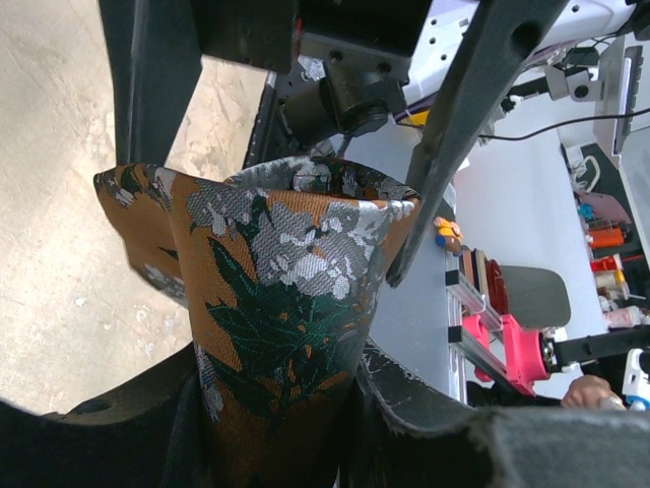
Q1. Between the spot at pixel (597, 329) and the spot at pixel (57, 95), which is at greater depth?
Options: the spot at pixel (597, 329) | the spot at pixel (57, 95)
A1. the spot at pixel (597, 329)

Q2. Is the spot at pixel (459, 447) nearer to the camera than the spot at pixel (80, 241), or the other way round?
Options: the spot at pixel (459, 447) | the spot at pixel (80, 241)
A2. the spot at pixel (459, 447)

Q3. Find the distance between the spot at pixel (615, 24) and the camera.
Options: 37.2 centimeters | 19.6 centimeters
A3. 37.2 centimeters

